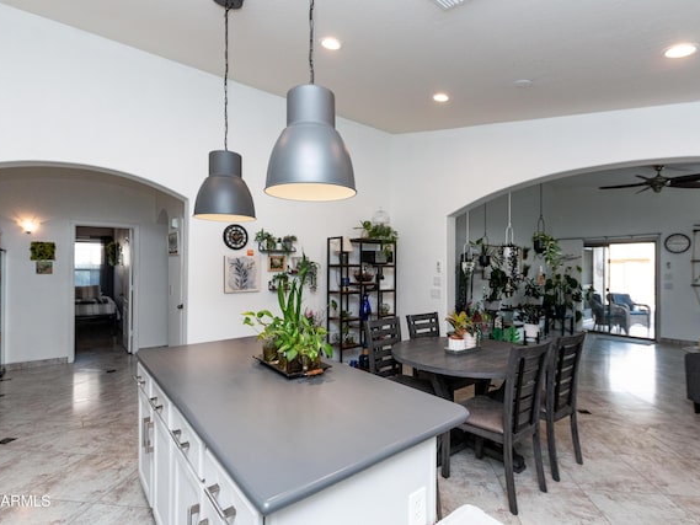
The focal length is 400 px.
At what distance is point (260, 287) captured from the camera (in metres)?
4.49

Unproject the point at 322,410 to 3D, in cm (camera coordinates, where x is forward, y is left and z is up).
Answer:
(156, 10, -58)

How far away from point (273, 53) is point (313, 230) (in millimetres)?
2070

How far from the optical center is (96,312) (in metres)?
9.47

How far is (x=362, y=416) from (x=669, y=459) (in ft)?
9.90

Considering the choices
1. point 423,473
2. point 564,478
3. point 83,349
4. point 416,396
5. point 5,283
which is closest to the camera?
point 423,473

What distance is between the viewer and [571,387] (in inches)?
115

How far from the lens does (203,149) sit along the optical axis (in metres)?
4.07

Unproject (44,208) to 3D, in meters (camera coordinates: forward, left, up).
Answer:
(5.86, 4.44, 0.79)

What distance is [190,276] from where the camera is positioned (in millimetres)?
4032

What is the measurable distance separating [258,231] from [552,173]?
3345 mm

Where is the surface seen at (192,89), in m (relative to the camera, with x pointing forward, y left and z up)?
(3.99, 1.57, 1.73)

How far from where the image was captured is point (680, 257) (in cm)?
763

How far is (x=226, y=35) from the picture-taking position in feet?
10.0

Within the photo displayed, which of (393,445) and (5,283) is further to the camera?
(5,283)

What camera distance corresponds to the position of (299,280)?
476 centimetres

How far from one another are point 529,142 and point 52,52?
468 cm

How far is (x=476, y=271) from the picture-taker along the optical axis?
7.75 m

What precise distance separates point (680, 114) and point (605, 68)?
125 centimetres

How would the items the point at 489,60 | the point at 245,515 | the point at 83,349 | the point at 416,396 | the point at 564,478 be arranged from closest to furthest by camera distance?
the point at 245,515 < the point at 416,396 < the point at 564,478 < the point at 489,60 < the point at 83,349

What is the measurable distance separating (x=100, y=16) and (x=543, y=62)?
3.52m

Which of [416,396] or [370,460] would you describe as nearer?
[370,460]

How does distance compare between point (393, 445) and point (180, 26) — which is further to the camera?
point (180, 26)
